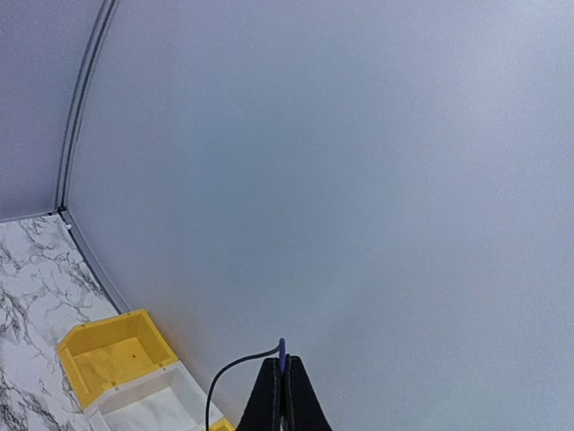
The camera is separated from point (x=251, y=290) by 396 mm.
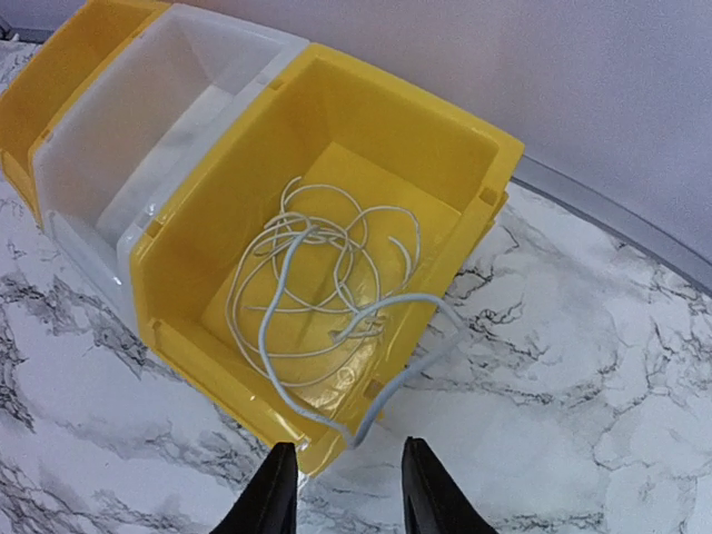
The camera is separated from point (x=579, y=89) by 172 mm.
